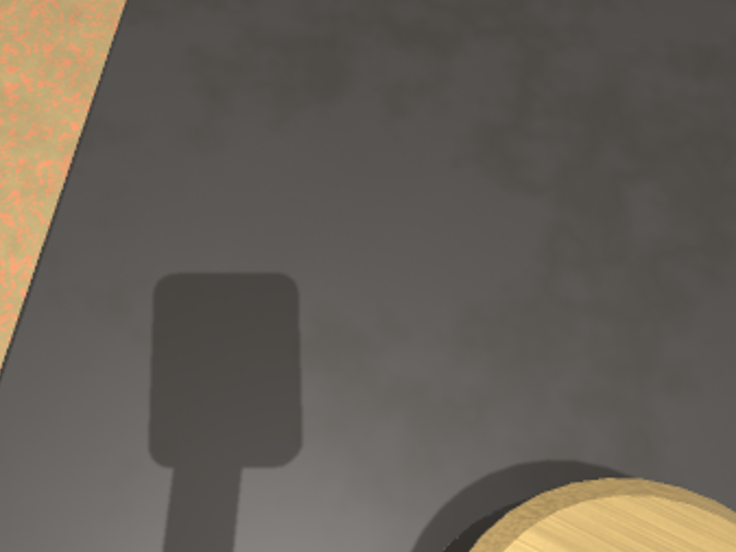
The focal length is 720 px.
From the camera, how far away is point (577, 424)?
18.8cm

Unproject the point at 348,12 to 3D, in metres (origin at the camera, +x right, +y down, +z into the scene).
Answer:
(-0.007, -0.081, 0.233)

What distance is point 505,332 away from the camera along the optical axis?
195mm

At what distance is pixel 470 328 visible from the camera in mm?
194

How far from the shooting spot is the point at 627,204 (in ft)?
0.713

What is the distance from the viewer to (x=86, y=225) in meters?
0.191

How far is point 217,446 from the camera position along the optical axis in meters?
0.171

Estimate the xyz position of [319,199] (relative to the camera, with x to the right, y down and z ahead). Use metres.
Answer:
(-0.014, -0.021, 0.204)

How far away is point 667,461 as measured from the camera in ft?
0.613

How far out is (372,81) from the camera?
0.733ft

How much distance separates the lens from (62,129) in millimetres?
1172

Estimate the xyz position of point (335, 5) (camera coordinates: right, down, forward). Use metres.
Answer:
(-0.011, -0.084, 0.234)
